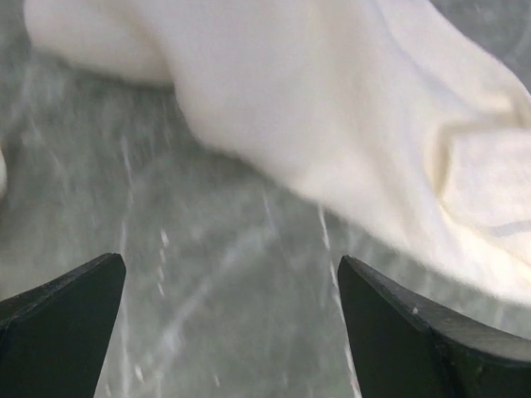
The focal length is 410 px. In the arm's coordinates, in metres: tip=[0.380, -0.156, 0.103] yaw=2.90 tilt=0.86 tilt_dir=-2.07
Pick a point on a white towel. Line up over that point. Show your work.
White towel: at (337, 87)
Going straight down, the gripper lands at: (190, 235)
Gap right in the image ≈ 0.080 m
Gap up in the image ≈ 0.087 m
Image right, in the arm's axes = (cos(yaw), sin(yaw)) = (cos(2.90), sin(2.90)) = (-0.971, 0.239)
Image up, in the arm's axes = (-sin(yaw), cos(yaw)) = (-0.239, -0.971)
Move = gap right × image right + gap up × image up = 0.080 × (-0.971, 0.239) + 0.087 × (-0.239, -0.971) = (-0.098, -0.065) m
Target = tip + move = (0.380, -0.156) + (-0.098, -0.065) = (0.282, -0.221) m
Length of the move = √((-0.098)² + (-0.065)²) = 0.118 m
Lined up to begin with (within 0.02 m)? 0.118 ≥ 0.02, so no
